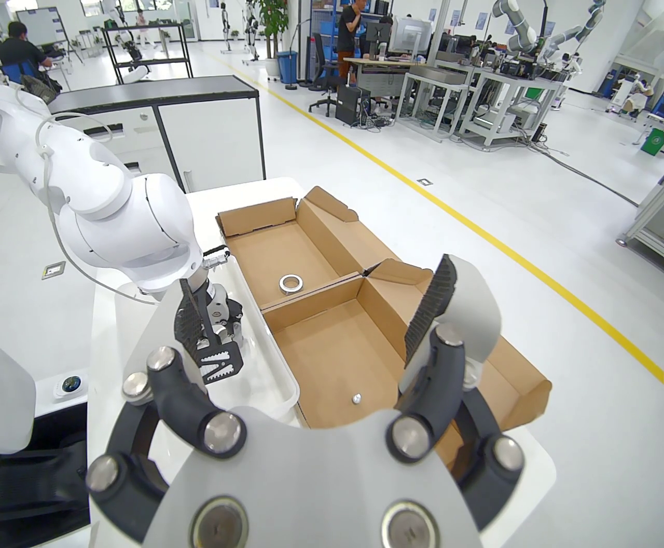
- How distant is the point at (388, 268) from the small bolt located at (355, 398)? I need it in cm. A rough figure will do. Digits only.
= 26
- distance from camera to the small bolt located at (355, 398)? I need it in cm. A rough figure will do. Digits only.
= 39
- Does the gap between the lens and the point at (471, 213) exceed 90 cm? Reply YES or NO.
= YES
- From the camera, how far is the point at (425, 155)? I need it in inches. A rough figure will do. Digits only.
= 113
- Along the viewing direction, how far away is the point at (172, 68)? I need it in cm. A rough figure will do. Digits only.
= 388
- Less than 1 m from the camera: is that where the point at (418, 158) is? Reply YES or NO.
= NO
